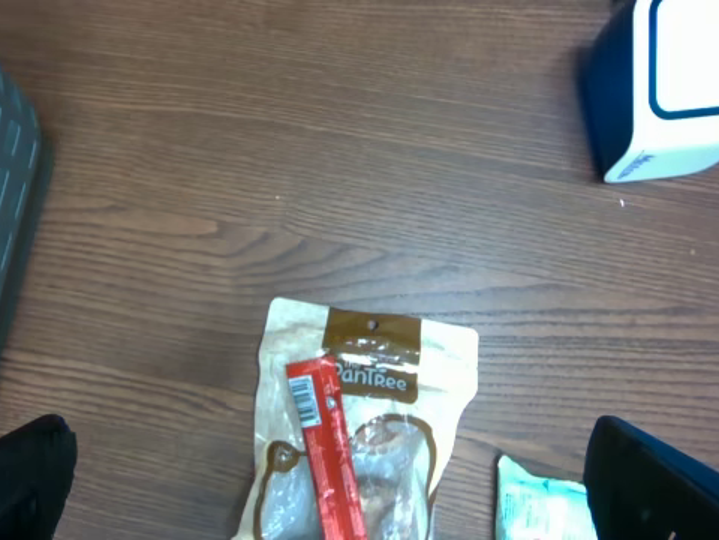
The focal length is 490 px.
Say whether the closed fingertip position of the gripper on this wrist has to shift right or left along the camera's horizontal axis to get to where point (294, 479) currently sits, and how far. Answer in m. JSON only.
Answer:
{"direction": "left", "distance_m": 0.036}

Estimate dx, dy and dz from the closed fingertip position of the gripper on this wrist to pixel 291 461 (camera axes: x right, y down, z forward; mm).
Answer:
(-38, 94, 228)

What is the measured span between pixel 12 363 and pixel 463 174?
37.0cm

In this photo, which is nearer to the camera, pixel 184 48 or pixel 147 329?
pixel 147 329

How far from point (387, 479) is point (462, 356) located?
101 millimetres

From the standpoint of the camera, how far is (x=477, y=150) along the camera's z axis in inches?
15.66

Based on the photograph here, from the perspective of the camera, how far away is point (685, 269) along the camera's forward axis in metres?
0.40

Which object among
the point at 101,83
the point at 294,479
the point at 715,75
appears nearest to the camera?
the point at 294,479

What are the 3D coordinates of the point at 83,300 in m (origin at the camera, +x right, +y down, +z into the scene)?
(-0.207, 0.023, 0.349)

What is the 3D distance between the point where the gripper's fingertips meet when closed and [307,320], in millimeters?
264

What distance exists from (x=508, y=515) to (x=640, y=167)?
0.883 ft

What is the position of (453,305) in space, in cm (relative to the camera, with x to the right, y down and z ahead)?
(7.0, 2.7, 37.4)

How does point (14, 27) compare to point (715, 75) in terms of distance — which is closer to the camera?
point (715, 75)

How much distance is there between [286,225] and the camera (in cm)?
37.4

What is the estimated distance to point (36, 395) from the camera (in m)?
0.33

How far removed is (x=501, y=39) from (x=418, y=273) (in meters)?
0.21

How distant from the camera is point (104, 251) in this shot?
35.7 centimetres

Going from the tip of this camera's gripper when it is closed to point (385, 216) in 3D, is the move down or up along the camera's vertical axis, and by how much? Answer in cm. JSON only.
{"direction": "up", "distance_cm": 7.5}

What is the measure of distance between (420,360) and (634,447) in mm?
269

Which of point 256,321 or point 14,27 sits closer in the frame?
point 256,321

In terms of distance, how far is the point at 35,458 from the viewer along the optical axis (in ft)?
0.26

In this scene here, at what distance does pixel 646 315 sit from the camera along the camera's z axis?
1.265ft

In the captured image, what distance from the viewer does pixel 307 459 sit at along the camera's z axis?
0.32 meters

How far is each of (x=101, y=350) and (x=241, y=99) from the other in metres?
0.22

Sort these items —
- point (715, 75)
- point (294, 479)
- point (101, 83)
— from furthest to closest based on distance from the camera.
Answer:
point (101, 83), point (715, 75), point (294, 479)

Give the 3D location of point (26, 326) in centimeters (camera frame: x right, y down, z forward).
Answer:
(-24.8, 4.2, 34.2)

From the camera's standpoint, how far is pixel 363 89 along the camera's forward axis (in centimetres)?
40.0
